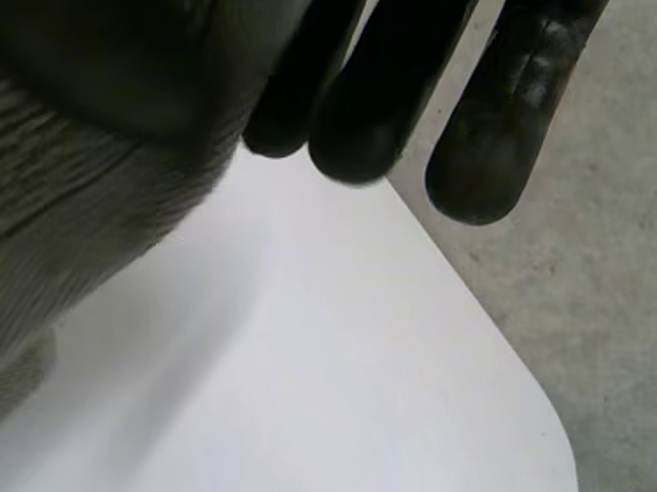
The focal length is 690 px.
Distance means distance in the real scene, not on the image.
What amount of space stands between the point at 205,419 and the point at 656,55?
394 millimetres

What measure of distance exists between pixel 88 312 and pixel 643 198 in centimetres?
41.5

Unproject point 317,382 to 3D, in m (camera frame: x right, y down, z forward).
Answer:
(-0.005, 0.056, 0.287)

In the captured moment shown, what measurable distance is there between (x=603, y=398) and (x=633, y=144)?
0.200 meters

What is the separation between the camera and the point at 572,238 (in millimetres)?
520

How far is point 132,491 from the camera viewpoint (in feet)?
0.594

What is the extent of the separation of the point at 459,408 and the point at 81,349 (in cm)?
25.9

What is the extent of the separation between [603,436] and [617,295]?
12.2 centimetres

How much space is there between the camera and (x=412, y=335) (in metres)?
0.401

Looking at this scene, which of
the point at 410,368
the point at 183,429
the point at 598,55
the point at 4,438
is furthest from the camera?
the point at 598,55

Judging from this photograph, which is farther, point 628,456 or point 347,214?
point 628,456

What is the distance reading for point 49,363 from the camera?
0.600 feet

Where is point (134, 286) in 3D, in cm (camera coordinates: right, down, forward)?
(-6.5, 1.3, 22.8)

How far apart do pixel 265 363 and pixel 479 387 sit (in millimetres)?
221

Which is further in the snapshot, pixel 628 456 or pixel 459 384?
pixel 628 456

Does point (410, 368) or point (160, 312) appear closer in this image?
point (160, 312)

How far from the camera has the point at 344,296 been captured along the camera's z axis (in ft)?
1.173

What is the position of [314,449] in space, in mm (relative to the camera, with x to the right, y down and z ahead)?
(-6, 74, 259)

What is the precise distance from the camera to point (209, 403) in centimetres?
22.4

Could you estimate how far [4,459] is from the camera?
0.158 metres

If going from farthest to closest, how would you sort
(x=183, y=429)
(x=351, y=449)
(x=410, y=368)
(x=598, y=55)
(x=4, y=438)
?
(x=598, y=55) > (x=410, y=368) > (x=351, y=449) > (x=183, y=429) > (x=4, y=438)

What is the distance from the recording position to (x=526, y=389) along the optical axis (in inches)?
20.94

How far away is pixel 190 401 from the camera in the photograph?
0.216 meters
